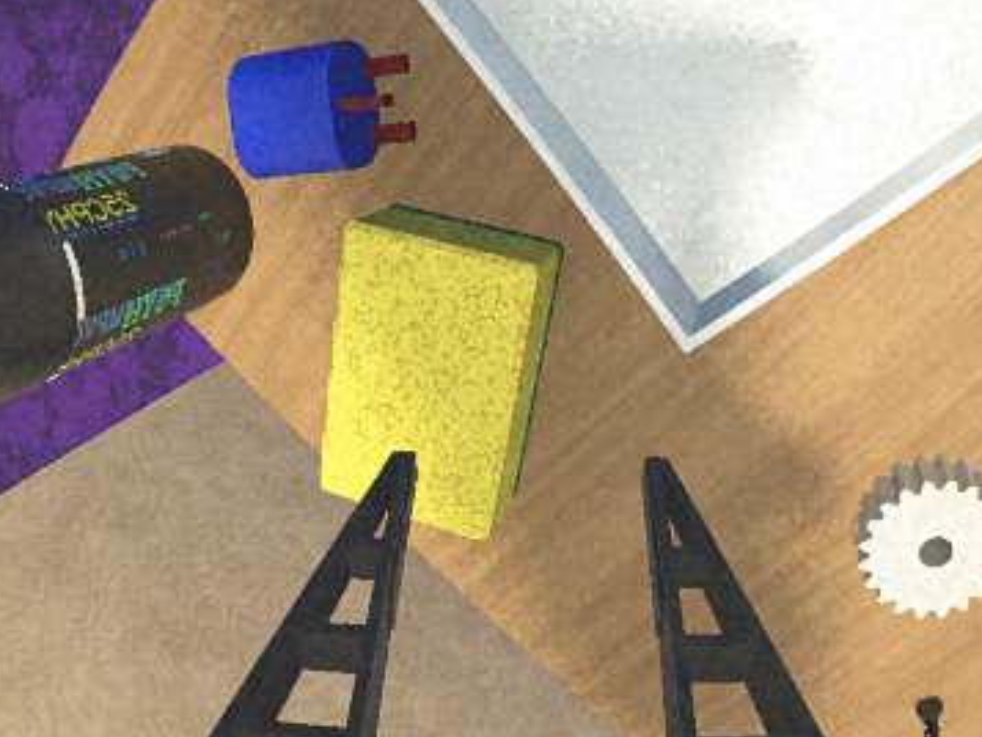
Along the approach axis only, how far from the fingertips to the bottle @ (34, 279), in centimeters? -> 6.0 cm
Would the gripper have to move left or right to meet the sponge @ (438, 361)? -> left
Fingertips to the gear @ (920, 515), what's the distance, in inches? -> 6.2 in
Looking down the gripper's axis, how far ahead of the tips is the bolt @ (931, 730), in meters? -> 0.039 m
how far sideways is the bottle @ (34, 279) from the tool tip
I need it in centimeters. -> left 13.1 cm
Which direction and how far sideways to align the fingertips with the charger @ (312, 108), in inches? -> left 2.7 in
